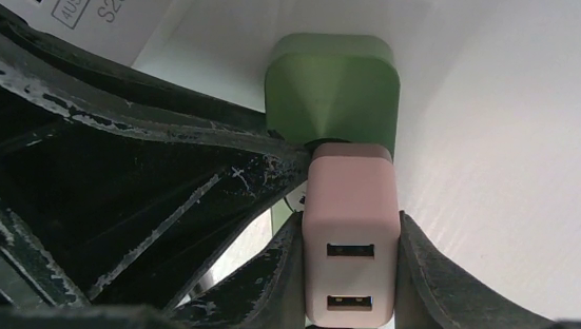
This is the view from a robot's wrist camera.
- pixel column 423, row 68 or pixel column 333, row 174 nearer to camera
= pixel column 333, row 174
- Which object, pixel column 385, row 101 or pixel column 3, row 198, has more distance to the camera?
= pixel column 385, row 101
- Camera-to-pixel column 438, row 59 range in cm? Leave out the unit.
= 16.8
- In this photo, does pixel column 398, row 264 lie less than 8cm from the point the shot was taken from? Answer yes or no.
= no
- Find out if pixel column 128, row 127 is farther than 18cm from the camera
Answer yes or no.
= no
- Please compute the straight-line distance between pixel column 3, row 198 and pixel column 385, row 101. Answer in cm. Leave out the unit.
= 10.6
